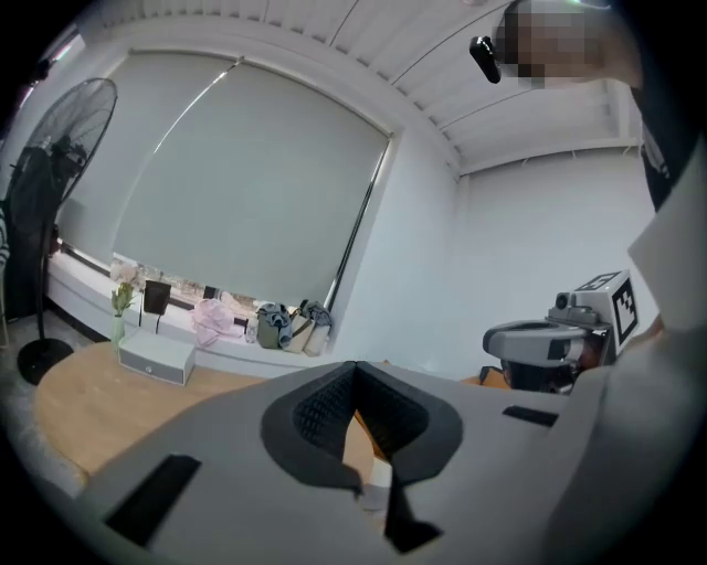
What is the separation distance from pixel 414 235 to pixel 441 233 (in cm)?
44.3

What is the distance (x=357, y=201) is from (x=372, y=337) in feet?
3.83

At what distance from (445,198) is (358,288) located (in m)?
1.48

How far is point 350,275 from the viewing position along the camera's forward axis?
4.135 feet

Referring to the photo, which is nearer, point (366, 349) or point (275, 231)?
point (275, 231)

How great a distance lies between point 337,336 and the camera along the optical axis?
1.17 metres

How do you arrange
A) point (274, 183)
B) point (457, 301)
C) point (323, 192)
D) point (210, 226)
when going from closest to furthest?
point (210, 226)
point (274, 183)
point (323, 192)
point (457, 301)

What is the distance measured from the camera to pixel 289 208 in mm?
1111

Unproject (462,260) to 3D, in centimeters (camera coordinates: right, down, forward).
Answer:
(115.5, -24.0, 157.5)

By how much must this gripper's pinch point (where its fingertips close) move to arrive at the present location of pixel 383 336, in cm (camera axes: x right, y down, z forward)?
(25.5, 40.0, 127.3)

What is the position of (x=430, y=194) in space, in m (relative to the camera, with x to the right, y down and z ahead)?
(0.781, -0.903, 1.485)

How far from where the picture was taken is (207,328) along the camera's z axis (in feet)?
2.57

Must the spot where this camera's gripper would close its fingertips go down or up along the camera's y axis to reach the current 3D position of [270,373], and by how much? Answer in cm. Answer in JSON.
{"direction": "down", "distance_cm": 55.0}

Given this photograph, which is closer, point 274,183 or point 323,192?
point 274,183

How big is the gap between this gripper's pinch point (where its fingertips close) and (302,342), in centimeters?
104.2

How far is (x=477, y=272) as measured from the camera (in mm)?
1413

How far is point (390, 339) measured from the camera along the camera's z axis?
1.43 m

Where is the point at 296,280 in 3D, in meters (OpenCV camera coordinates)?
(-0.425, -0.020, 1.213)

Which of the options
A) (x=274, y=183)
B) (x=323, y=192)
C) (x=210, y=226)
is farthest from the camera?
(x=323, y=192)

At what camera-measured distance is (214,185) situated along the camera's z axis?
0.83 metres

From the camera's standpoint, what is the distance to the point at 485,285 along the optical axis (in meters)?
1.32

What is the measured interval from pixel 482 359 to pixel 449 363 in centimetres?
32.5

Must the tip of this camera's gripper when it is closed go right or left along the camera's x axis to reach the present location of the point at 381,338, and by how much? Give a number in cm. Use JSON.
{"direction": "right", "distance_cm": 23.5}

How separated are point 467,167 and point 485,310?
1.71 meters

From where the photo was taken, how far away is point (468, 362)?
4.090ft

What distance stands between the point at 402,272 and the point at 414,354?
92.5 cm

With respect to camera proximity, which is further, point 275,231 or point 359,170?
point 359,170
